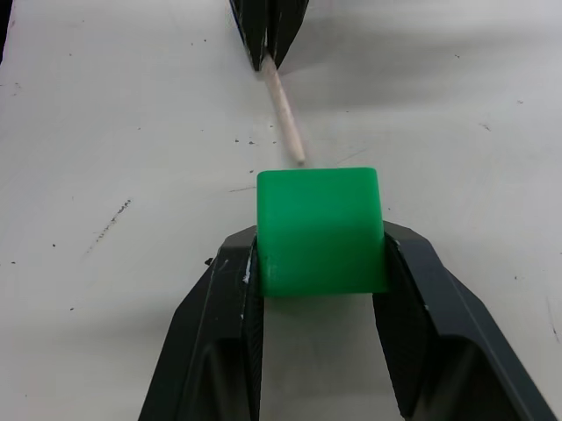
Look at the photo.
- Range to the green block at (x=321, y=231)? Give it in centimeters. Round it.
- I'd estimate 8 cm.
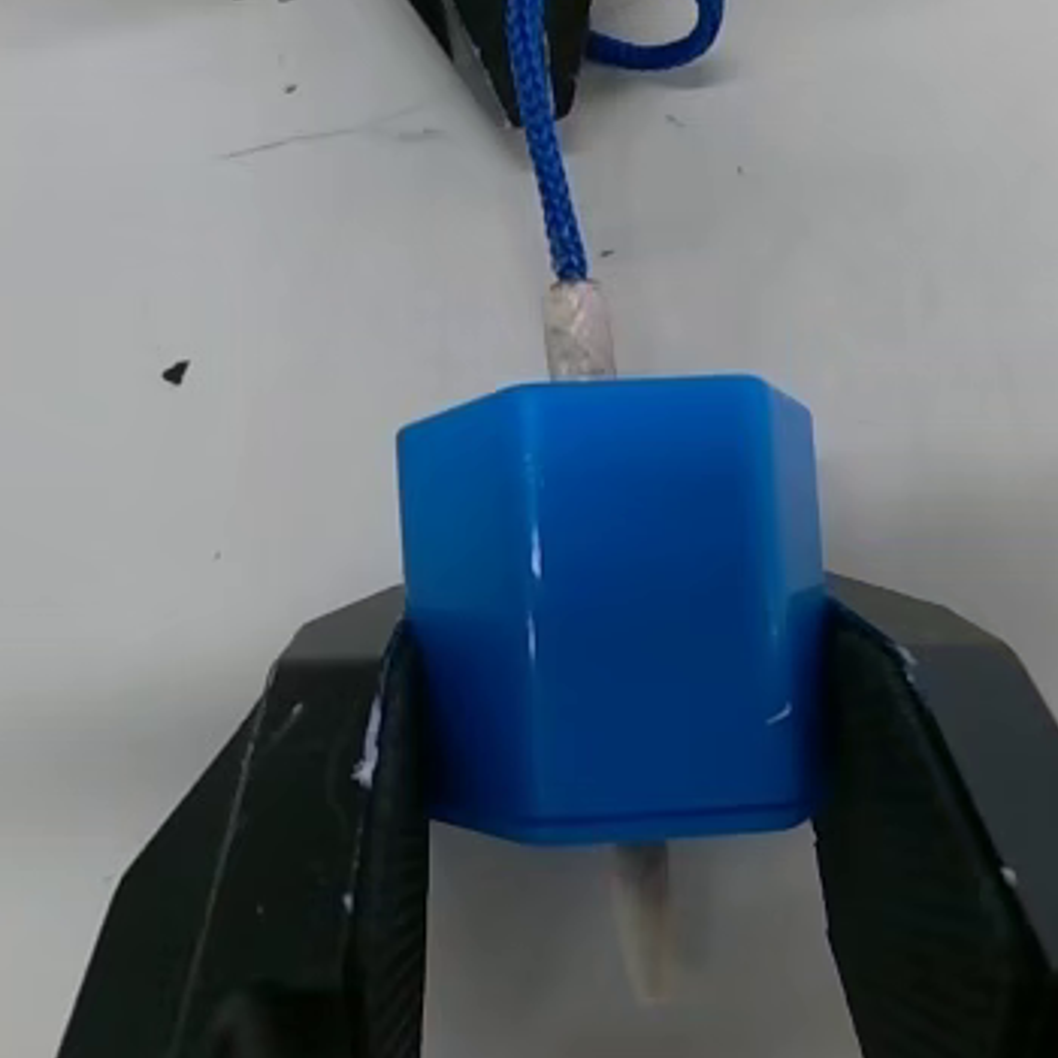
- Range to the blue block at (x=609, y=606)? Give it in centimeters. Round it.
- I'd estimate 8 cm.
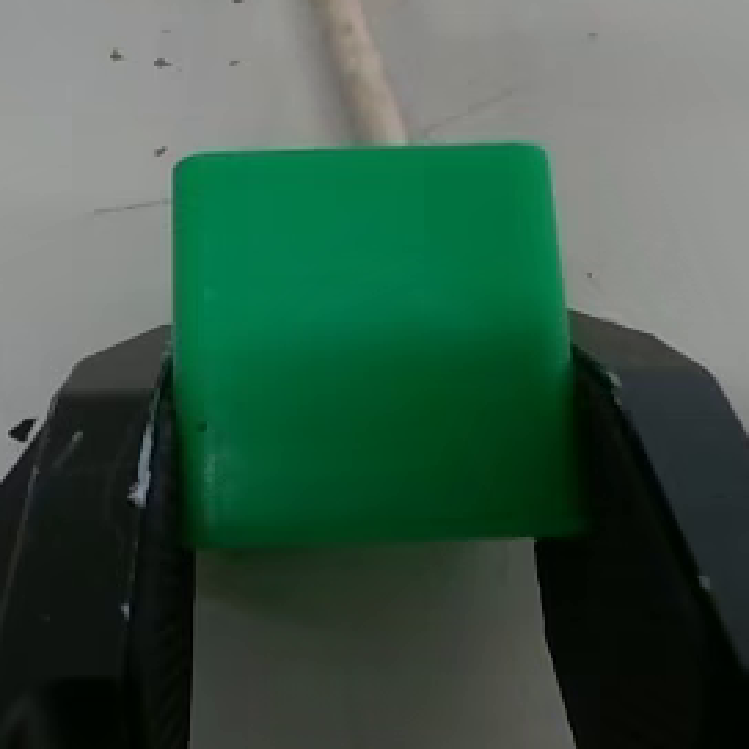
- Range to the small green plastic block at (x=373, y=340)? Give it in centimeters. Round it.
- I'd estimate 8 cm.
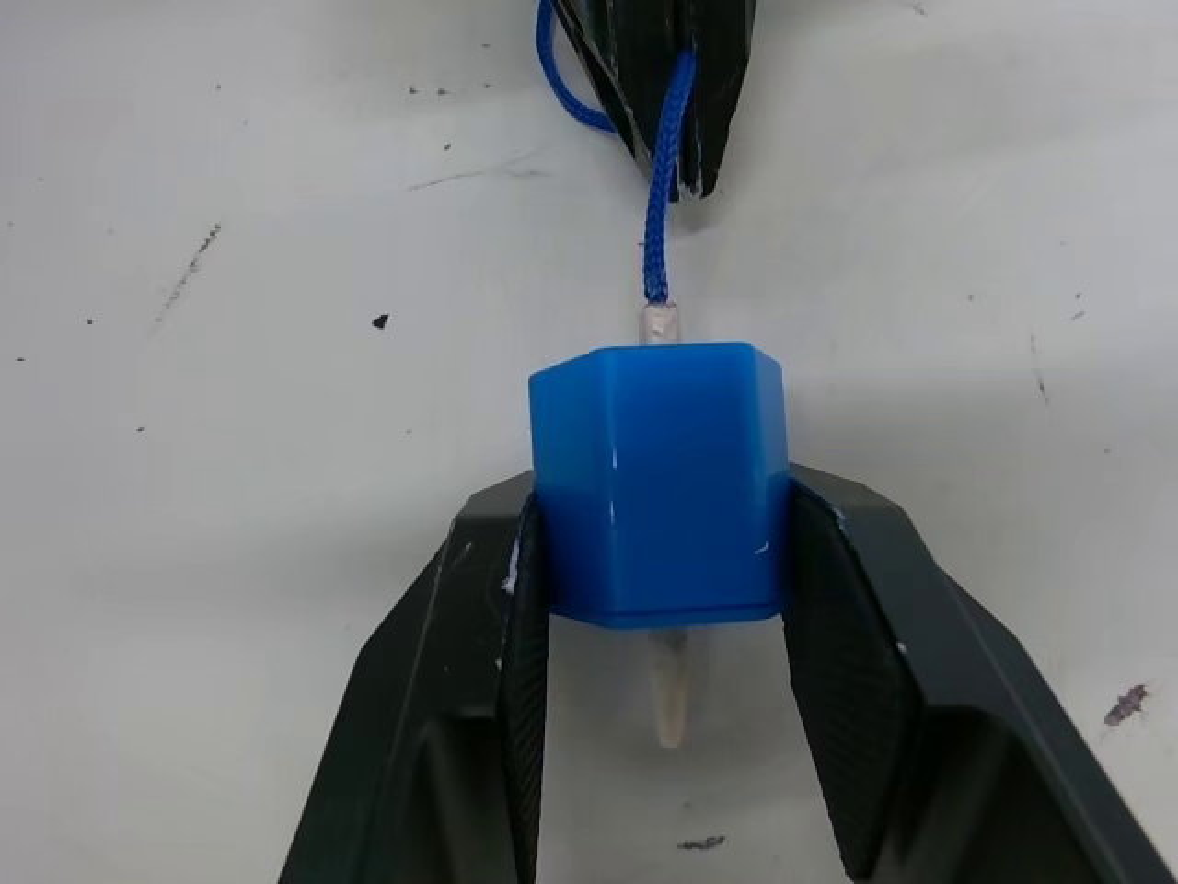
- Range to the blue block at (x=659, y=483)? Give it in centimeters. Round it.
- I'd estimate 8 cm.
